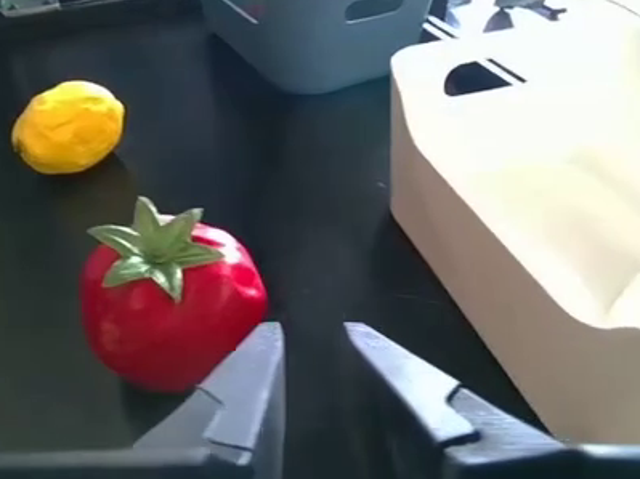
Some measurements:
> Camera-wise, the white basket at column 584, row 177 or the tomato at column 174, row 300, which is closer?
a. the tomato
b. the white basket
a
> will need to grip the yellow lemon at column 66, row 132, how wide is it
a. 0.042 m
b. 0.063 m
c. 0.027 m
b
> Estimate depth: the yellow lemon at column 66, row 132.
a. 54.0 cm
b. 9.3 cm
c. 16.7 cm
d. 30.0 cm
d
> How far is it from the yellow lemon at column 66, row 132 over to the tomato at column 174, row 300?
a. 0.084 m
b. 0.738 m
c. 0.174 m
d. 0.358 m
c
